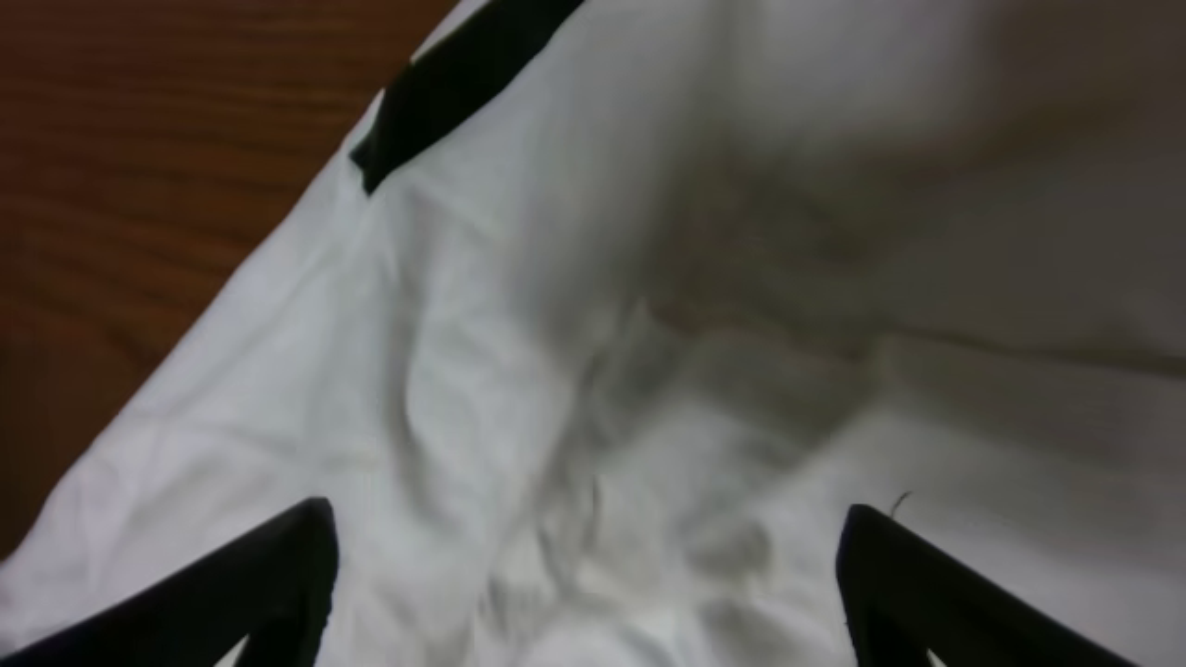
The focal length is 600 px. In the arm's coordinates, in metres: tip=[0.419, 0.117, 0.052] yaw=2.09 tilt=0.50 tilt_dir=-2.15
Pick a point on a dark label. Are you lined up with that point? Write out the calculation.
Dark label: at (454, 84)
Going straight down, the gripper lands at: (645, 469)
Offset right in the image ≈ -0.053 m
Offset up in the image ≈ 0.103 m
Image right, in the arm's axes = (cos(yaw), sin(yaw)) = (cos(2.09), sin(2.09)) = (-0.496, 0.868)
Image up, in the arm's axes = (-sin(yaw), cos(yaw)) = (-0.868, -0.496)
Move = offset right × image right + offset up × image up = -0.053 × (-0.496, 0.868) + 0.103 × (-0.868, -0.496) = (-0.063, -0.097) m
Target = tip + move = (0.419, 0.117) + (-0.063, -0.097) = (0.356, 0.020) m
Distance to move = √((-0.063)² + (-0.097)²) = 0.116 m
Lined up (within 0.02 m)? 0.116 ≥ 0.02, so no
